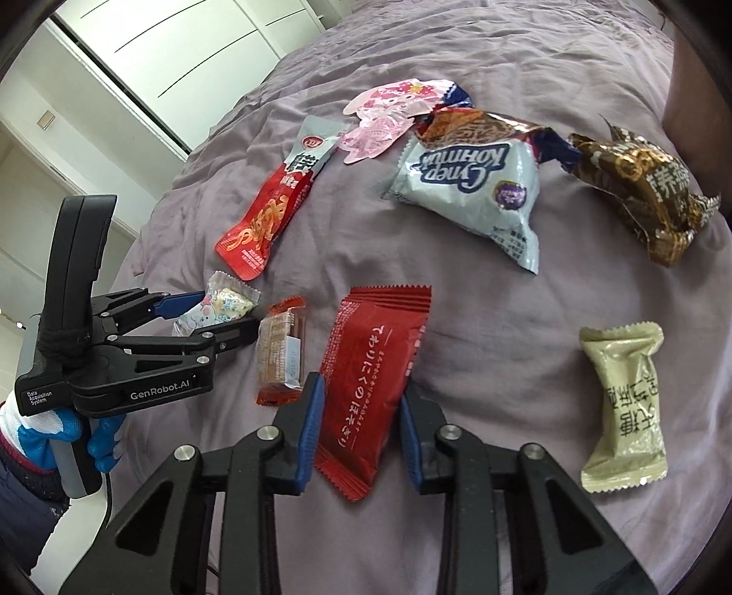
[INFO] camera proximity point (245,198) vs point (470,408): Point (470,408)
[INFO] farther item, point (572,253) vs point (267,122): Point (267,122)
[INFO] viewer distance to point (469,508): 0.048 m
